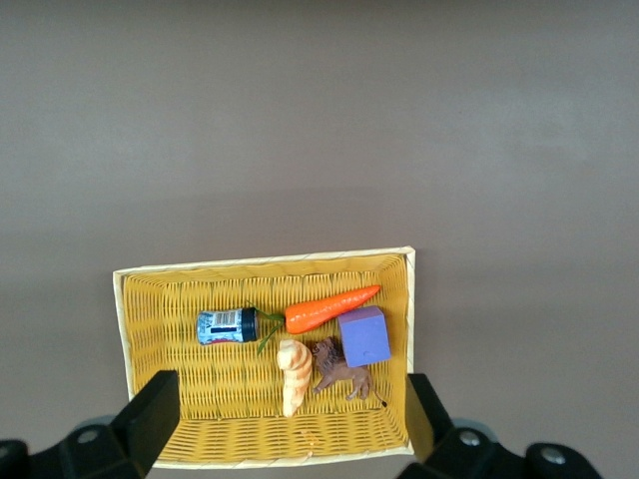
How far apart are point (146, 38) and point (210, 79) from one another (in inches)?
3.90

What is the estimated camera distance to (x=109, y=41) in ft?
1.68

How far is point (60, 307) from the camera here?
553 mm

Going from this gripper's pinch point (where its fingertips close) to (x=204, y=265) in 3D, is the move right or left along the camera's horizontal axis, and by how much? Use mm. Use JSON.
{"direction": "left", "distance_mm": 139}

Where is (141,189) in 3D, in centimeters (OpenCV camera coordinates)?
(-25.2, -7.3, 53.7)

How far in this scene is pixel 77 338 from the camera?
560 millimetres

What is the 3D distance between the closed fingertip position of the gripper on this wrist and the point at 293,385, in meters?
0.40

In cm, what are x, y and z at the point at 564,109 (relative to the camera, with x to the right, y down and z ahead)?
(34.5, -18.8, 54.4)

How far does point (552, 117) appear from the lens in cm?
54.5

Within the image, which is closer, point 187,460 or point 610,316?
point 187,460

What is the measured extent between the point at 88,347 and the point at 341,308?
0.38 metres

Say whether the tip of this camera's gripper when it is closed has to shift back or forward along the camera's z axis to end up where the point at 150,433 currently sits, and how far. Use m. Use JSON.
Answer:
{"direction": "back", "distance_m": 0.041}

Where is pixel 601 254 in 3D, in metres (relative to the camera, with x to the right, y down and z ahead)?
(0.417, 0.021, 0.571)

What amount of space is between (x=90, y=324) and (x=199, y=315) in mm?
172

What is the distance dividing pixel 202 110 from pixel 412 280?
0.37 meters

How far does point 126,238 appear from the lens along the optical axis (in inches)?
21.46

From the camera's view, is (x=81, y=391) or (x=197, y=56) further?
(x=81, y=391)

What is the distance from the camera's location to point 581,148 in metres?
0.55

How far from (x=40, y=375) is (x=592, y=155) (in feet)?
2.85

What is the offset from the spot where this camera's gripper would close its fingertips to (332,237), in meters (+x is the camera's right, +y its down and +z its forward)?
(0.027, -0.066, 0.391)

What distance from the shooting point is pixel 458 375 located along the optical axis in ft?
1.92

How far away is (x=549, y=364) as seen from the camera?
0.59 meters

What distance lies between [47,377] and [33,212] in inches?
9.62

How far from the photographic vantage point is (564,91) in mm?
541
